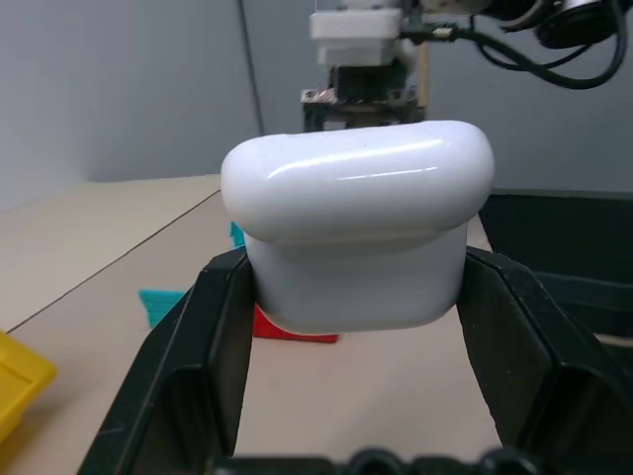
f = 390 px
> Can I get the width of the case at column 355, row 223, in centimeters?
It's about 4.5 cm across.
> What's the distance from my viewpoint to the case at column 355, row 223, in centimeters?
Depth: 7.1 cm.
